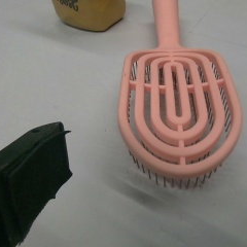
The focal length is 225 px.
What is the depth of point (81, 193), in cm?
13.4
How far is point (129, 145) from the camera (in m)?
0.120
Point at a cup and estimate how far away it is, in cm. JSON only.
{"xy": [88, 12], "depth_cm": 23.8}
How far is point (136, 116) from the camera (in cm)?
13.0
